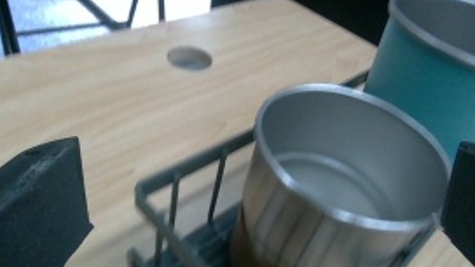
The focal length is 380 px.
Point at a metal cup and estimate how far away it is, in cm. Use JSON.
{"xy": [348, 175], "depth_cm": 18.9}
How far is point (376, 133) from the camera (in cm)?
17.5
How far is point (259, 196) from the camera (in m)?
0.14
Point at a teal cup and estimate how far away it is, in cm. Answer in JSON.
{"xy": [468, 60], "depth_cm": 15.1}
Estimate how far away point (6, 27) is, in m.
0.93
